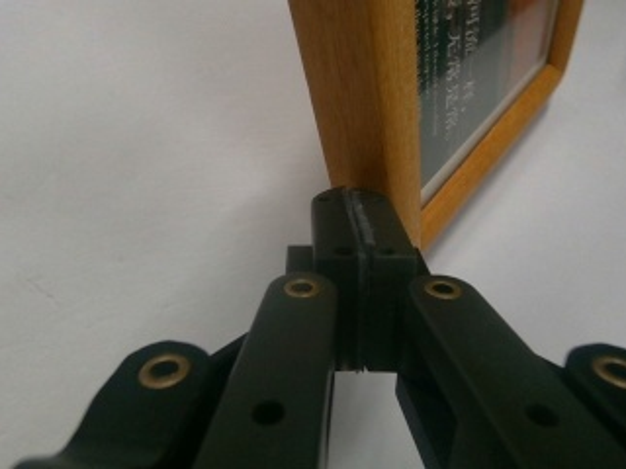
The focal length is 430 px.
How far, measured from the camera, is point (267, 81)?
0.16m

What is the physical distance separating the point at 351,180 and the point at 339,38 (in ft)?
0.11

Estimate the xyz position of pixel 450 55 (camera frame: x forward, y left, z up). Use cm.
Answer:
(9.9, -3.3, 4.2)

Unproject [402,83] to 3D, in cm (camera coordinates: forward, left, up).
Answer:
(8.2, -1.7, 2.9)

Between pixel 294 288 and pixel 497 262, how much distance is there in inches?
3.54

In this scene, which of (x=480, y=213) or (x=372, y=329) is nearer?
(x=372, y=329)

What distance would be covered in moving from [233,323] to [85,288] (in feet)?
0.14

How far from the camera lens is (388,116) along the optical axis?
8.4cm

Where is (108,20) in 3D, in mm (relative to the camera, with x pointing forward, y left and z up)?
(164, 79, 83)

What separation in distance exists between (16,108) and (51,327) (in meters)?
0.08

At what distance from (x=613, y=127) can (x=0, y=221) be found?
0.23 m

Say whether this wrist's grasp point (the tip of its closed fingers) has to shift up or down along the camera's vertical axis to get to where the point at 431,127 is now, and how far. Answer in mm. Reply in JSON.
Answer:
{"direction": "up", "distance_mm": 22}

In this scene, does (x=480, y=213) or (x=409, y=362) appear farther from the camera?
(x=480, y=213)

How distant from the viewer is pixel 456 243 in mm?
139

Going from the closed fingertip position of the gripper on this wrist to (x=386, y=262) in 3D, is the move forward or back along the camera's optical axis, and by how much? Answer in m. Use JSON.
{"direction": "back", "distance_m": 0.029}

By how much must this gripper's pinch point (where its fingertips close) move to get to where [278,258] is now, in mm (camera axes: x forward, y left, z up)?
(22, 17, -12)

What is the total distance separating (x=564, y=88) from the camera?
0.18 meters

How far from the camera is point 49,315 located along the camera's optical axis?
0.11 m

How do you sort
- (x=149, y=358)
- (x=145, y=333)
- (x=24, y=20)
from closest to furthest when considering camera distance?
(x=149, y=358)
(x=145, y=333)
(x=24, y=20)

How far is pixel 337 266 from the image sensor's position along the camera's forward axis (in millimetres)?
79

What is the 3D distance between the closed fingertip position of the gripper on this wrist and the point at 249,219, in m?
0.04

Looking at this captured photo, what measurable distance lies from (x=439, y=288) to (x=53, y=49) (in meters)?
0.16

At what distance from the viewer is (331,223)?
3.53 inches

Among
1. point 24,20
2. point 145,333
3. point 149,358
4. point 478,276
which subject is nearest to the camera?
point 149,358

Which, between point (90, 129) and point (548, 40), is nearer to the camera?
point (90, 129)

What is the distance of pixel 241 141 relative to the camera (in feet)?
0.48

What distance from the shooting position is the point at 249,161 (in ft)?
0.47
